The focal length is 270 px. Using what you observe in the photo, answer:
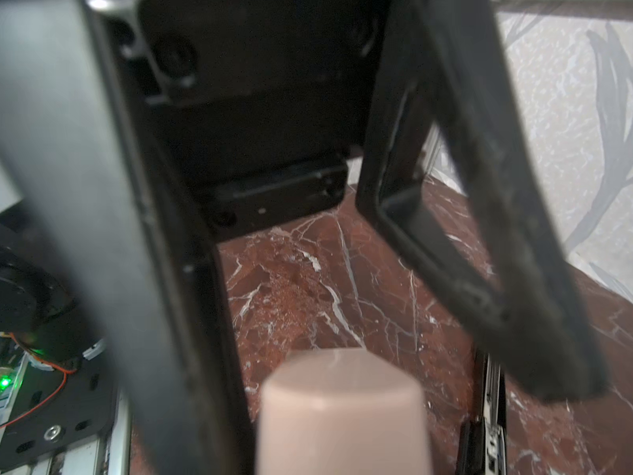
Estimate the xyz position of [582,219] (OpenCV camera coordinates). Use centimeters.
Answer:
(51.6, -3.3, 50.2)

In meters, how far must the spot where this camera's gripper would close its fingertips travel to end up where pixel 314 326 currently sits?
0.244

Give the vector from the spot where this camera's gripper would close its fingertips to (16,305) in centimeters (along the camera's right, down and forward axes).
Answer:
(-21.1, -0.7, 9.9)

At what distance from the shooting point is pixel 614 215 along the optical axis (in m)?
0.462

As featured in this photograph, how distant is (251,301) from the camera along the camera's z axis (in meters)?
0.353

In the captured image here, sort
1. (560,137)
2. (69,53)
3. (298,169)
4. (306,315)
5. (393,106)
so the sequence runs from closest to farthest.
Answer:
1. (69,53)
2. (393,106)
3. (298,169)
4. (306,315)
5. (560,137)

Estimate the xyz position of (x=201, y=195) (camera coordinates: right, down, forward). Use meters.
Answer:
(-0.035, -0.012, 0.084)

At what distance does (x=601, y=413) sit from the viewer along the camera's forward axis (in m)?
0.285

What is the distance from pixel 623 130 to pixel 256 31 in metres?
0.669

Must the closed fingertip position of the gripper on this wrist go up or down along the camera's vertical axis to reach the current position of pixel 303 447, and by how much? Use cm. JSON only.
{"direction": "up", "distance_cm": 2.0}

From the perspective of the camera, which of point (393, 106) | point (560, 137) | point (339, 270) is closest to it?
point (393, 106)

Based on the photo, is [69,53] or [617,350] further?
[617,350]

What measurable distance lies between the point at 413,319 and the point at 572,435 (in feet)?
0.597

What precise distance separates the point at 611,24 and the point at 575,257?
0.380 metres

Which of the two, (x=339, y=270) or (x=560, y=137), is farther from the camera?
(x=560, y=137)

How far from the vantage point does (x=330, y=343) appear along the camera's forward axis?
1.038 ft

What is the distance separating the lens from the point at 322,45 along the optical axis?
0.061m

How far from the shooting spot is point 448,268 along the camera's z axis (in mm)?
65

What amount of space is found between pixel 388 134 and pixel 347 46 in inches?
0.88

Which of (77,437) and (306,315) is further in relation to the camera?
(306,315)

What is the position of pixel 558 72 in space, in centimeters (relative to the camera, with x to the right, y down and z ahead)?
(46.7, -29.7, 50.2)

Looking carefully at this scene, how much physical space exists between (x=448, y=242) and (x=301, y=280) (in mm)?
328

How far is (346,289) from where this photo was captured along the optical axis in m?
0.385

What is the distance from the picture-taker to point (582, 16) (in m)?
0.463

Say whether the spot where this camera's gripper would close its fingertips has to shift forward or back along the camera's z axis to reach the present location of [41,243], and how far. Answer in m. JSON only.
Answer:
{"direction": "forward", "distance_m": 0.100}

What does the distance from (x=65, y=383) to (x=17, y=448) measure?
0.152ft

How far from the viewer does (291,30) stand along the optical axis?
5.7 cm
